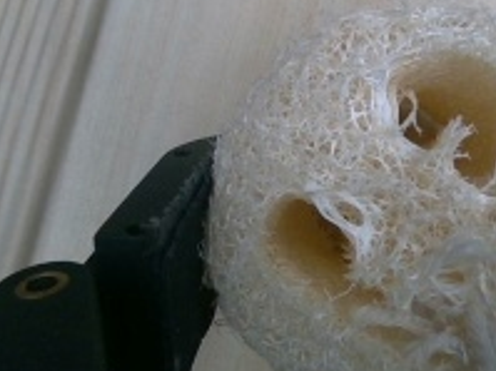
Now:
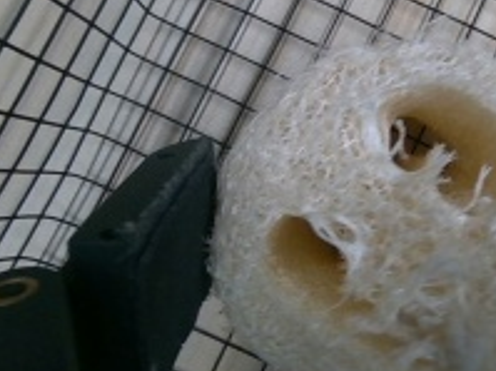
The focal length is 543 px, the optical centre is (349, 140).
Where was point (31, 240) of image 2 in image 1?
out of view
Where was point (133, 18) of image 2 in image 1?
out of view
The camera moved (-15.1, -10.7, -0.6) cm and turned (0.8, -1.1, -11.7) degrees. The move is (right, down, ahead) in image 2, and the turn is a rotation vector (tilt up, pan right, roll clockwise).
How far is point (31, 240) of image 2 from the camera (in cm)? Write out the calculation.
Match in image 1: out of view, so can't triangulate
Depth ≈ 15.6 cm
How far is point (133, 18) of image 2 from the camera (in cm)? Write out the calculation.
Match in image 1: out of view, so can't triangulate
Depth ≈ 16.4 cm
